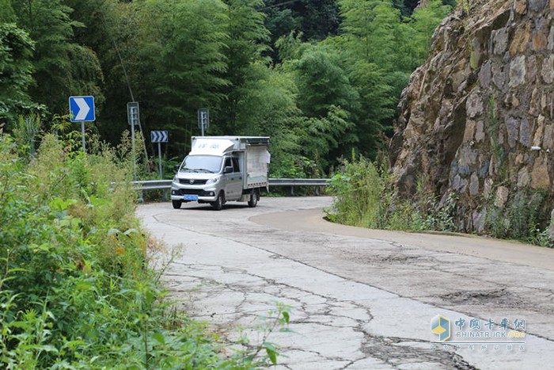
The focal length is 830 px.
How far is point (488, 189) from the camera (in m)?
15.766
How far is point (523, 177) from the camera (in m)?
14.727
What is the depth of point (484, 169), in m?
16.172
